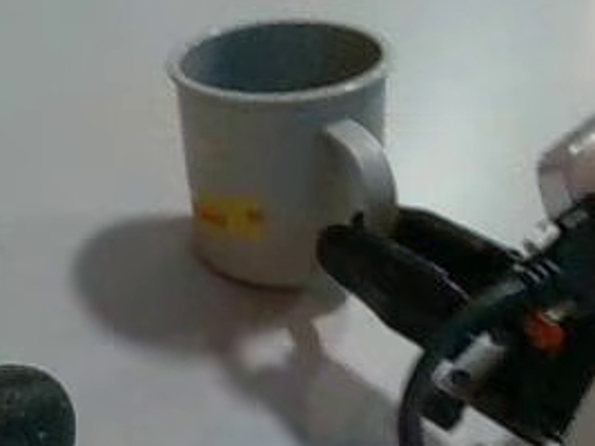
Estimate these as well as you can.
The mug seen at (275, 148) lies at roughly 30.9 centimeters from the camera.
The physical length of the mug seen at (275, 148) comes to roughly 10.3 centimeters.
